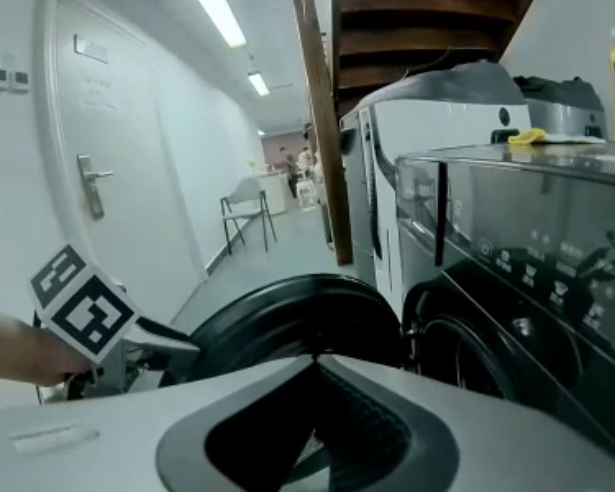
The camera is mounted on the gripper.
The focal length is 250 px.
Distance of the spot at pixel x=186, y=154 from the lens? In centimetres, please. 217.7
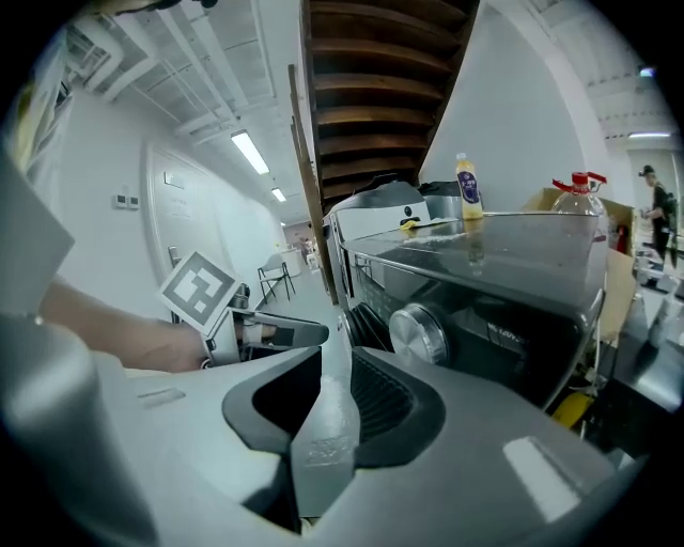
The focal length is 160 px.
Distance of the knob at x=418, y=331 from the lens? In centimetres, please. 10.8
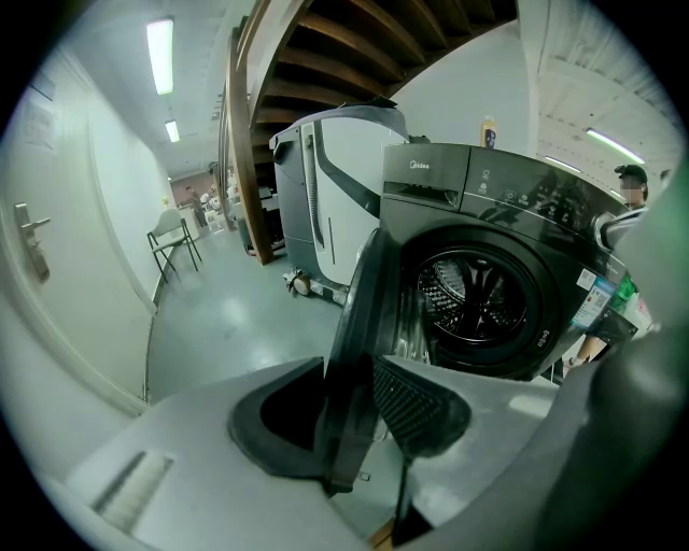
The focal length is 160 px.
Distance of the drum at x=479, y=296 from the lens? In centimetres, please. 67.4
